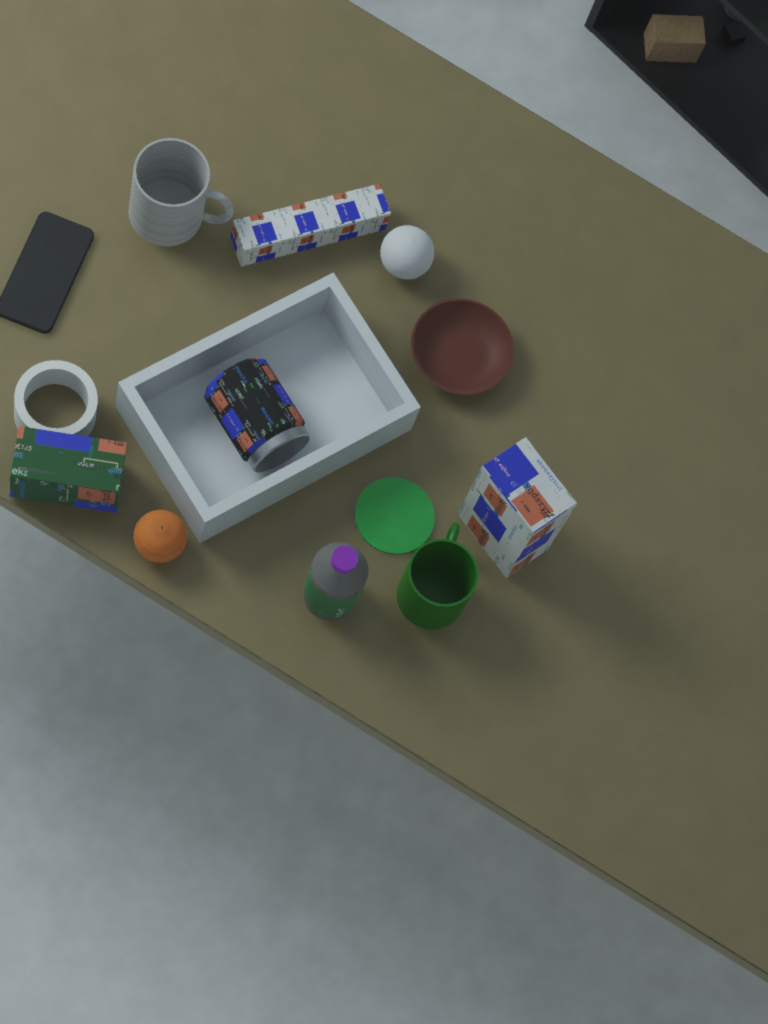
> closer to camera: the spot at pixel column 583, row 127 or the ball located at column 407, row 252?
The ball located at column 407, row 252, I think.
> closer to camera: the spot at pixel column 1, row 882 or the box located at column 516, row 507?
The box located at column 516, row 507, I think.
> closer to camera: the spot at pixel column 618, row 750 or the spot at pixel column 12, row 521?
The spot at pixel column 618, row 750, I think.
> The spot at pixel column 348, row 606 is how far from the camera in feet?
It's about 10 feet away.
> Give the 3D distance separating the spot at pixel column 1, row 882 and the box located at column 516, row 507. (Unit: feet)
Best guess: 3 feet.
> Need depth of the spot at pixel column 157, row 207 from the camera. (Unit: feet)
Roughly 10 feet from the viewpoint.
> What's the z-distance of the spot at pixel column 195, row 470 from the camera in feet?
Approximately 10 feet.
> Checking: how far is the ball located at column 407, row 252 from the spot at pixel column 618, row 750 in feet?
2 feet or so.
